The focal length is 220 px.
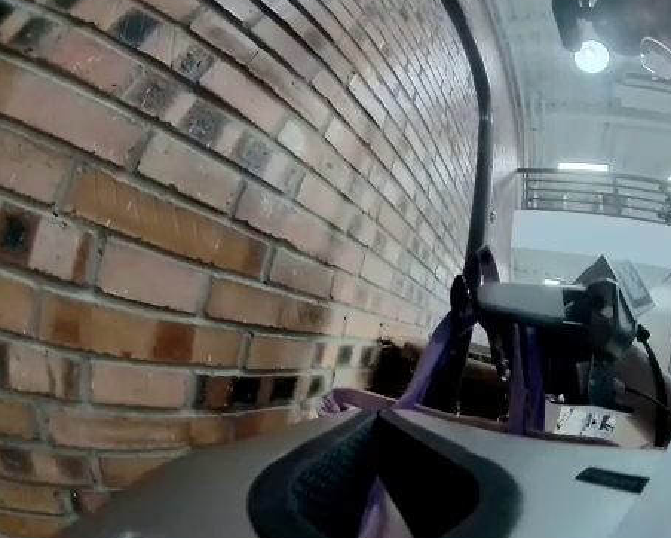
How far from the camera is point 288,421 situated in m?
0.344

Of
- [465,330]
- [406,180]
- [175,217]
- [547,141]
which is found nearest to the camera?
[465,330]

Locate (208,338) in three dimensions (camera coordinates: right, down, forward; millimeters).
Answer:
(-161, 81, 262)

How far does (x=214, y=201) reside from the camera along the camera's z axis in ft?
0.851

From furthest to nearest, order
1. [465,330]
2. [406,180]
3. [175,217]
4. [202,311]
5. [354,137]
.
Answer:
[406,180]
[354,137]
[202,311]
[175,217]
[465,330]

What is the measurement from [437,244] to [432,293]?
0.171 m

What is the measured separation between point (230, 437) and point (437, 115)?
0.978 meters

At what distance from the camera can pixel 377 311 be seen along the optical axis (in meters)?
0.498

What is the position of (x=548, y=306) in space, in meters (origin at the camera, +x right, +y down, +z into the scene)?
(0.164, 0.025, 0.125)

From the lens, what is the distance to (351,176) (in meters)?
0.406

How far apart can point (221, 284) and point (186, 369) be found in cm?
11.3

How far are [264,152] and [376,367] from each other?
1.641 ft

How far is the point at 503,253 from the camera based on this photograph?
7.063ft

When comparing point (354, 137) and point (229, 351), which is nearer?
point (229, 351)

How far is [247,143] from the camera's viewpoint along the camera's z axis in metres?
0.276

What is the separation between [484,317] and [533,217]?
12.636 ft

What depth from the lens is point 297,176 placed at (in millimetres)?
332

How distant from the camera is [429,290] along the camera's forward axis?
0.699 meters

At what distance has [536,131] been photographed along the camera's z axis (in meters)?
3.342

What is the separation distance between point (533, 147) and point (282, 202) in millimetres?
6117

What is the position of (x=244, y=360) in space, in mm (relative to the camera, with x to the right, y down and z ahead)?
(-131, 123, 293)

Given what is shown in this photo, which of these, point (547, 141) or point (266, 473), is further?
point (547, 141)

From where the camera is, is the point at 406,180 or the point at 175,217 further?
the point at 406,180
